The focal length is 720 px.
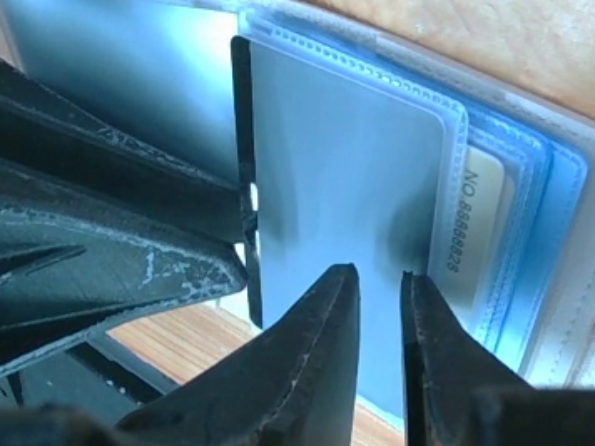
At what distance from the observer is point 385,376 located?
179mm

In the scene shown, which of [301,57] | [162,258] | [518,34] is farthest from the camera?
[162,258]

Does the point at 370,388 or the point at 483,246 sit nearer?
the point at 483,246

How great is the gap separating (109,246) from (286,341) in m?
0.074

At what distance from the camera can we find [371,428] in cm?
21.1

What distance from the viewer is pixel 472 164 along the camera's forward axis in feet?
0.422

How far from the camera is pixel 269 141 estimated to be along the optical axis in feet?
0.532

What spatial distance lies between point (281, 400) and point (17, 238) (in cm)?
10.2

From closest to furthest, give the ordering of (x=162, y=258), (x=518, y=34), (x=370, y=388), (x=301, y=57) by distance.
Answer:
(x=518, y=34)
(x=301, y=57)
(x=162, y=258)
(x=370, y=388)

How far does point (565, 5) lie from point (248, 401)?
0.078 m

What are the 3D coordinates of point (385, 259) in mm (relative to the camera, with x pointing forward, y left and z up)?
(157, -20, -8)

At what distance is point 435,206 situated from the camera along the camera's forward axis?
14.0 cm

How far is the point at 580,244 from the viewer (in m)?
0.126

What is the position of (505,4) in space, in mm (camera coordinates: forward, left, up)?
(117, -35, 37)

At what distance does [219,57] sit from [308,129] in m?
0.025

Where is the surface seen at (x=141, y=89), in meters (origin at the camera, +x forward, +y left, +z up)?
(0.179, 0.037, 0.032)

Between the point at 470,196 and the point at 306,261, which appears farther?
the point at 306,261

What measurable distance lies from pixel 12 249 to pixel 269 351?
8.9 cm

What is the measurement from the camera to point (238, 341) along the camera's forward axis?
0.238m

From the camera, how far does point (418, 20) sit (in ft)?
0.429

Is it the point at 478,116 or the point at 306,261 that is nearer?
the point at 478,116

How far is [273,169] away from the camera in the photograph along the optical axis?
0.166 meters

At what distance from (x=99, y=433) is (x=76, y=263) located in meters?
0.137
